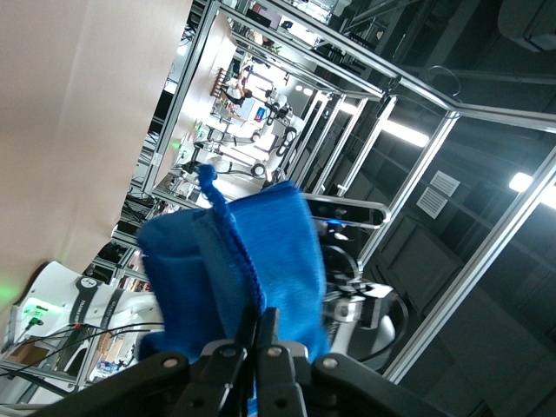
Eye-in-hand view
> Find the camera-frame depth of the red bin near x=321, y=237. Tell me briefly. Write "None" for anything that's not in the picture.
None
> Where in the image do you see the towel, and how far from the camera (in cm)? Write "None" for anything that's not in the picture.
x=234, y=261, 15.5 cm
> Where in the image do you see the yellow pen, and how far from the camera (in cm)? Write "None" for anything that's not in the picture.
None
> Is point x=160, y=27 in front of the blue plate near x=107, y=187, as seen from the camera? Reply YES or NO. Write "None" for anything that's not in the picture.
None
